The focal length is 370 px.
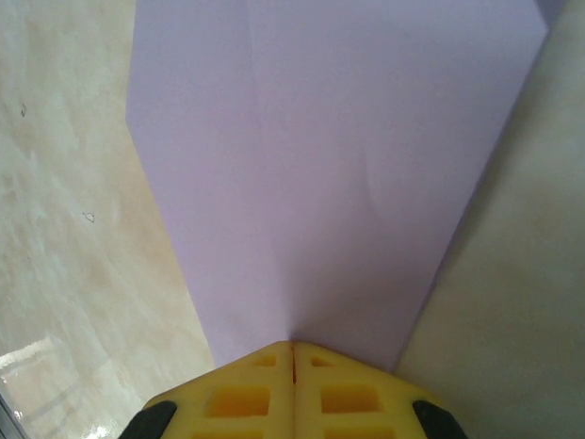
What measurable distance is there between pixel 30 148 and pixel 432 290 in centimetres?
16.4

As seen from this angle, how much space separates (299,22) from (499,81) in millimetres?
41

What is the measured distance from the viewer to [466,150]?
0.065 metres

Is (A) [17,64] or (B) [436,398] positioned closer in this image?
(B) [436,398]

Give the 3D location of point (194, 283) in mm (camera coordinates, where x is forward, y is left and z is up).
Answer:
(111, 29, -19)

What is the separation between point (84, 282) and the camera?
0.485ft

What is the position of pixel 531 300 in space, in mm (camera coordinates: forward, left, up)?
(63, -41, -14)

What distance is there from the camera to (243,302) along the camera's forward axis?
3.98 inches

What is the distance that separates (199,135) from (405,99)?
55mm

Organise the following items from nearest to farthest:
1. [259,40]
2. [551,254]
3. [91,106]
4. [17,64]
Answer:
[551,254] < [259,40] < [91,106] < [17,64]

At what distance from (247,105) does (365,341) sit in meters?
0.062

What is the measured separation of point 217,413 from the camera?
69 millimetres

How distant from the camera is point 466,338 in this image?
0.070 metres

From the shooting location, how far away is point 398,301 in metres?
0.077

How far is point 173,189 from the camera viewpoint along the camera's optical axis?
0.108 m

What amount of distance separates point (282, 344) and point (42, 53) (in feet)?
0.442

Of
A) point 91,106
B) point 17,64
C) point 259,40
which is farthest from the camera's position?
point 17,64

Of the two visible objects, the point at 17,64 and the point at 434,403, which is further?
the point at 17,64

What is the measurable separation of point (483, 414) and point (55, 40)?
0.547 feet

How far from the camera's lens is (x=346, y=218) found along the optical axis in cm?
8.1

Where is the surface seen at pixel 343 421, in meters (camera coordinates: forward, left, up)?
(0.058, -0.008, -0.032)

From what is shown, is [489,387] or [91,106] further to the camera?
[91,106]

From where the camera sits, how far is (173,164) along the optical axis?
10.6 cm
